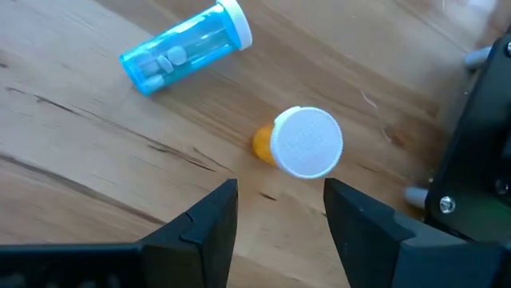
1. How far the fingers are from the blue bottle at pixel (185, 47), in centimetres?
8.4
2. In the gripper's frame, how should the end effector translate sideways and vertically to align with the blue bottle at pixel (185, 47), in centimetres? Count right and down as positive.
[-4.8, -5.5]
